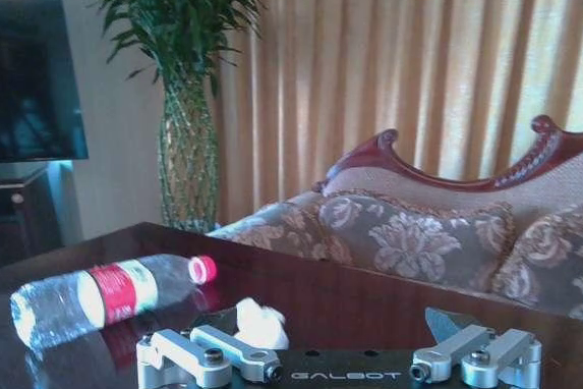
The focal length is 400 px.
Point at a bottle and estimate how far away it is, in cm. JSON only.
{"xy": [56, 310], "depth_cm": 36.7}
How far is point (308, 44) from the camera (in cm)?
229.4
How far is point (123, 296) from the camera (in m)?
0.400
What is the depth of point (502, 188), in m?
1.508
